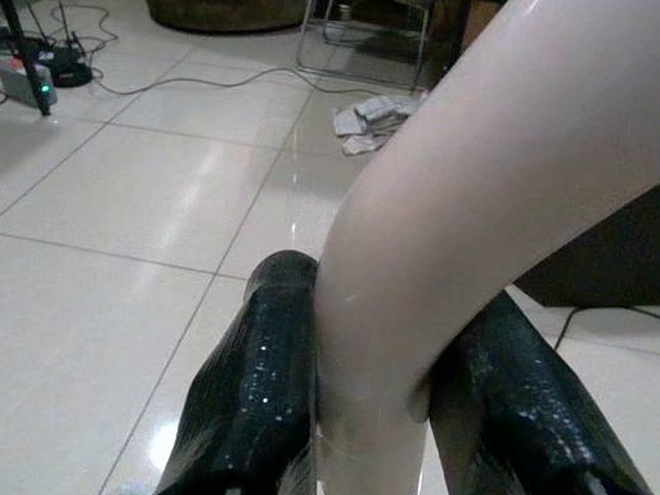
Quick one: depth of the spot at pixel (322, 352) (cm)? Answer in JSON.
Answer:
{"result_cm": 7.3}
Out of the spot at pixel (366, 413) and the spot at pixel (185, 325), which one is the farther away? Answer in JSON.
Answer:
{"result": "spot at pixel (185, 325)"}
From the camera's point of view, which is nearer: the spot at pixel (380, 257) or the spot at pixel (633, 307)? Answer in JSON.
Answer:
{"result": "spot at pixel (380, 257)"}
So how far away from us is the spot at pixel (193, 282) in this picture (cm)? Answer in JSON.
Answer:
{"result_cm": 98.3}
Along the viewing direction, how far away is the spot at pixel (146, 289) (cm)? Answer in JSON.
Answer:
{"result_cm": 96.2}
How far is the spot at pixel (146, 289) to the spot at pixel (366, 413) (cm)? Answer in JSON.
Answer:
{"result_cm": 95.1}
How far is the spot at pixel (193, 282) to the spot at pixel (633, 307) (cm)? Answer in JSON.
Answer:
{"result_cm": 84.4}
